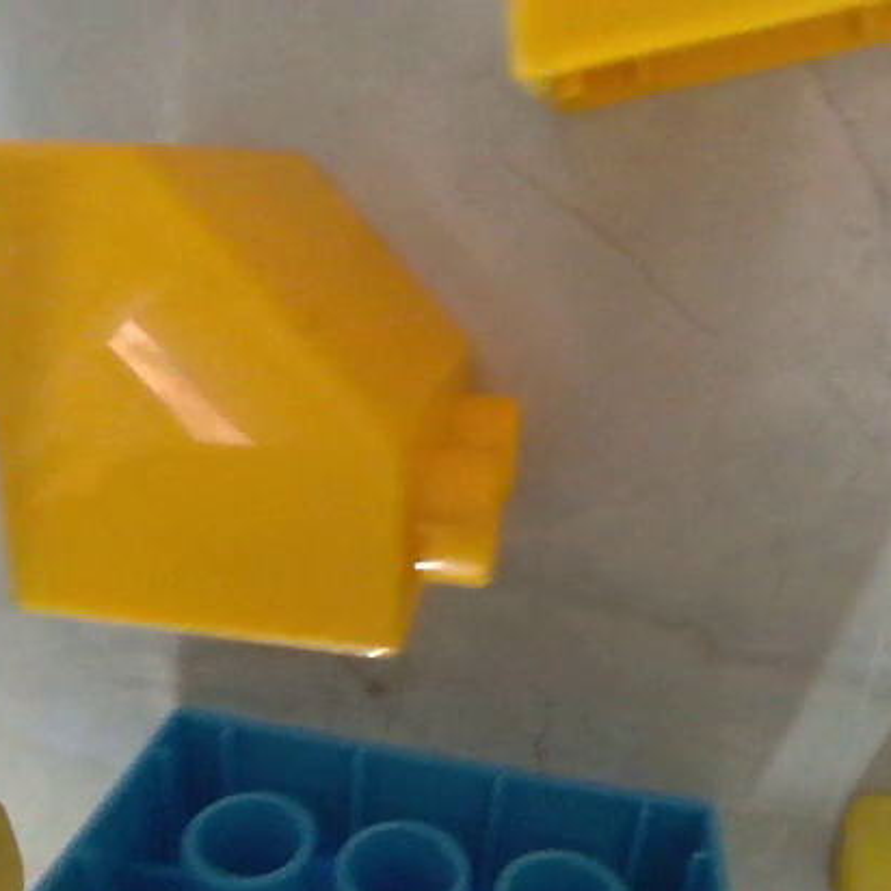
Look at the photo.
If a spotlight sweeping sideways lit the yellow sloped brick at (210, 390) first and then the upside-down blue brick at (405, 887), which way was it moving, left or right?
Right

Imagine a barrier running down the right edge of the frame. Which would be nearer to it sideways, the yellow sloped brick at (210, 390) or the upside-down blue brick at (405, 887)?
The upside-down blue brick

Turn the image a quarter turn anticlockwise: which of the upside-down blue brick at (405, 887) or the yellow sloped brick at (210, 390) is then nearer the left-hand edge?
The yellow sloped brick

